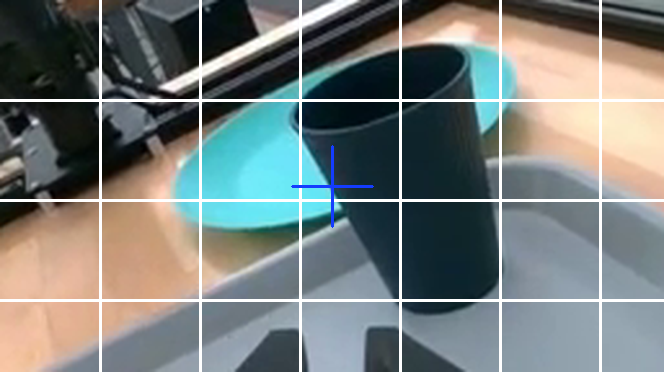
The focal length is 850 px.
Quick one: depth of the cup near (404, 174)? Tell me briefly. 34.7 centimetres or so.
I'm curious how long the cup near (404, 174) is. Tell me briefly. Around 12.3 centimetres long.
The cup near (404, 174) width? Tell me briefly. I'd estimate 6.4 centimetres.
